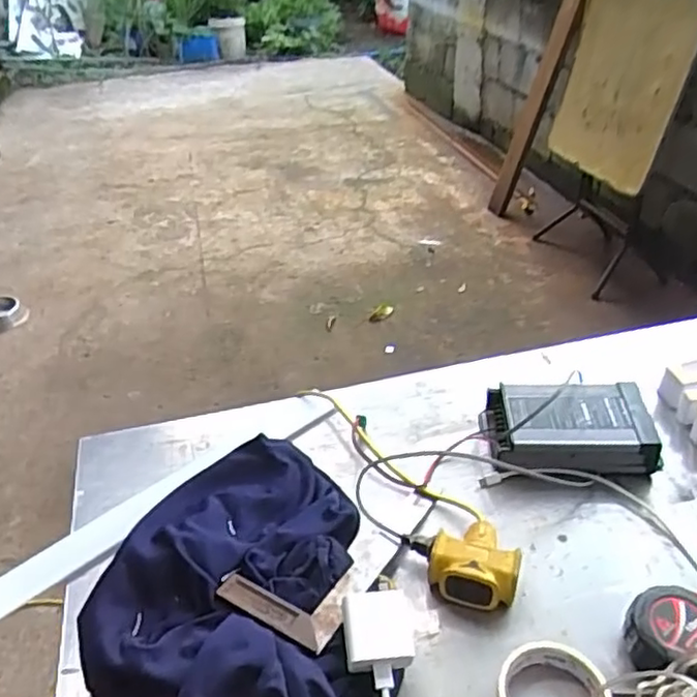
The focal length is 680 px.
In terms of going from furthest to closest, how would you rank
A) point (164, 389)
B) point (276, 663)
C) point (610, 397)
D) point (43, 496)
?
1. point (164, 389)
2. point (43, 496)
3. point (610, 397)
4. point (276, 663)

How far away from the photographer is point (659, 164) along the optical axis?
238.9cm

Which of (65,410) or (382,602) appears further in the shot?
(65,410)

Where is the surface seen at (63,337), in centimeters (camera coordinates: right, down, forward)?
(-106.9, -4.1, 255.3)

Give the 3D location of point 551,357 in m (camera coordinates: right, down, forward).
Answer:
(0.284, 0.012, 0.951)

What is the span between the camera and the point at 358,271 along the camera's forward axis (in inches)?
108.23

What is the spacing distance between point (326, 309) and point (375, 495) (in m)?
1.80

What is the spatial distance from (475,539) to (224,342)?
1.84 meters

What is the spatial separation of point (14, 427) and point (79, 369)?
0.29 m

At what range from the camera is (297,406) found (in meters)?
0.90

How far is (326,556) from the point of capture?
0.67 meters

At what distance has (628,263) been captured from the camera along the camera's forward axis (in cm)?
251.0

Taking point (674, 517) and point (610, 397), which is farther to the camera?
point (610, 397)

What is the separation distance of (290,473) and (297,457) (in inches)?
1.19

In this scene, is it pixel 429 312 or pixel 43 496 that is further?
pixel 429 312

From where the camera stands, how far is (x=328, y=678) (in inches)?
22.52

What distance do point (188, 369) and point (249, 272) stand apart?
2.238 ft

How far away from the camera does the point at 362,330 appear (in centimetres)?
244.6

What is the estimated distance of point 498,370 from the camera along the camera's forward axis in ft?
3.07

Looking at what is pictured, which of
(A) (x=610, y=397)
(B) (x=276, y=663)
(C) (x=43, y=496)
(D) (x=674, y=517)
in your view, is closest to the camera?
(B) (x=276, y=663)

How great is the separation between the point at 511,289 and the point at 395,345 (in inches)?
21.21

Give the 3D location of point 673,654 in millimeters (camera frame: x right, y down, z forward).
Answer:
(270, 254, 565)

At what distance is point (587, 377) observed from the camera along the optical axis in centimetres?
87.5
